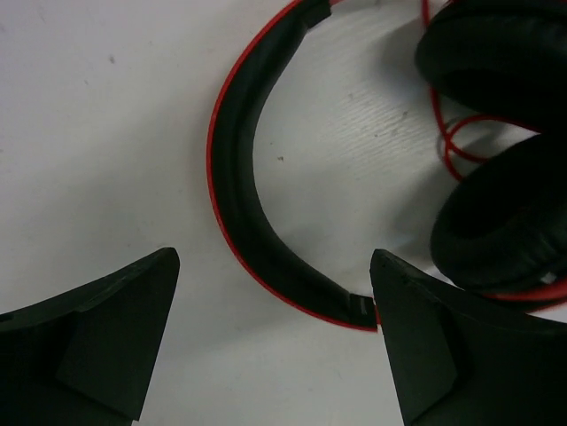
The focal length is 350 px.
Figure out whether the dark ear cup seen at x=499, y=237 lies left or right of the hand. Right!
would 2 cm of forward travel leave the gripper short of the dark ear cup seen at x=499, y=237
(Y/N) N
